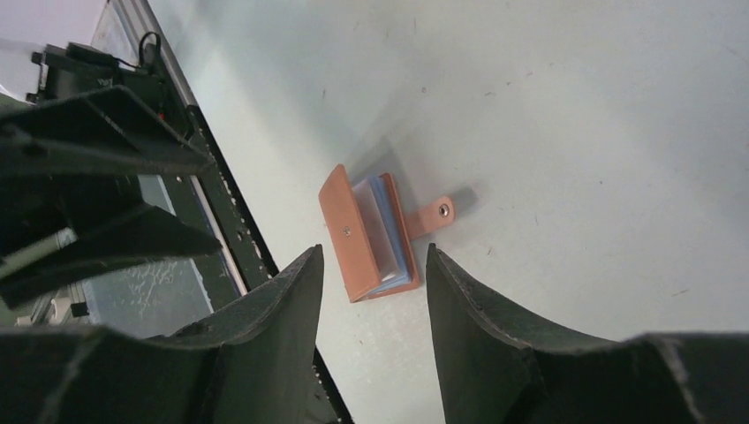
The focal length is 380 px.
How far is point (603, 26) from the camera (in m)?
0.24
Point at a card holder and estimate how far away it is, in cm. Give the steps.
Position in the image: (367, 200)
Edge pixels: (331, 239), (453, 205)
Size in pixels = sqrt((453 - 331)^2 + (239 - 205)^2) = 127 px
Physical size: about 10.9 cm
Depth = focal length * physical size / size in pixels = 380 * 10.9 / 127 = 32.6 cm
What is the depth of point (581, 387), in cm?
4.3
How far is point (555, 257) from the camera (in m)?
0.26
